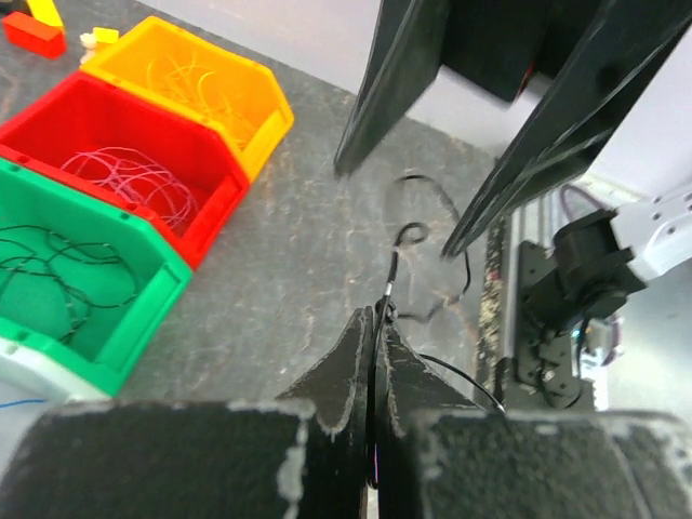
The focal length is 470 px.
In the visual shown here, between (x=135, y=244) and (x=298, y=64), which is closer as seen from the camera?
(x=135, y=244)

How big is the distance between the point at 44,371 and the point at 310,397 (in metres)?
0.30

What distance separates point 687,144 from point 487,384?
496 millimetres

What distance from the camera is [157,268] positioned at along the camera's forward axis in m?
0.41

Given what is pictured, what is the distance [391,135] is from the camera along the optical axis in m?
0.65

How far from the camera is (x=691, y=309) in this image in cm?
62.2

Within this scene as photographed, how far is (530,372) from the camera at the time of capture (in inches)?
19.16

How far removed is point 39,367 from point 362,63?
0.56 metres

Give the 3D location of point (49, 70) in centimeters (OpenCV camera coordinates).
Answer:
(-33.1, -21.1, 54.1)

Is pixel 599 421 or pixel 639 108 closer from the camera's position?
pixel 599 421

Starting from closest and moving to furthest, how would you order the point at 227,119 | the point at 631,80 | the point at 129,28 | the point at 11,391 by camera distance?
1. the point at 631,80
2. the point at 11,391
3. the point at 227,119
4. the point at 129,28

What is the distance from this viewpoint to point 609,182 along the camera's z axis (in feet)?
2.37

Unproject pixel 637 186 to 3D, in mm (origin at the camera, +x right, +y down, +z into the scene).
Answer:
(478, -120, 727)

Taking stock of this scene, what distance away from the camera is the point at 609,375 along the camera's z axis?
0.52 metres

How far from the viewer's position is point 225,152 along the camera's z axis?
46.0 cm

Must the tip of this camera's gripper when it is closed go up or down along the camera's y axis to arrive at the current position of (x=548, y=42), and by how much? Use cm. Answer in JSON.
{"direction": "up", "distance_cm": 10.6}

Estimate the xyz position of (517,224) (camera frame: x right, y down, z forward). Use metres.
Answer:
(0.234, -0.048, 0.620)

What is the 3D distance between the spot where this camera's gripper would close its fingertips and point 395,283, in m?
0.37

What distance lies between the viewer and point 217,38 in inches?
25.94

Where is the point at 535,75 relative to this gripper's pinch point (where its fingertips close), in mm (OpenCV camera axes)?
(72, -98, 44)

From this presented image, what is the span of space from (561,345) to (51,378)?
481 mm

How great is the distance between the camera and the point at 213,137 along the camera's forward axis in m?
0.45

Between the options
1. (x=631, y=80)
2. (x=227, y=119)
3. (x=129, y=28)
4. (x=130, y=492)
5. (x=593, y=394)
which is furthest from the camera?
(x=129, y=28)

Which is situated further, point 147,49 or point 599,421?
point 147,49

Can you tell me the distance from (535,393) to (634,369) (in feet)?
0.52

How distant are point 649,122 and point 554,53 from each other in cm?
59.0

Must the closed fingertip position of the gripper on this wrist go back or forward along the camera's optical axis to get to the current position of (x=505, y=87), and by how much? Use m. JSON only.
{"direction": "forward", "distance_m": 0.053}
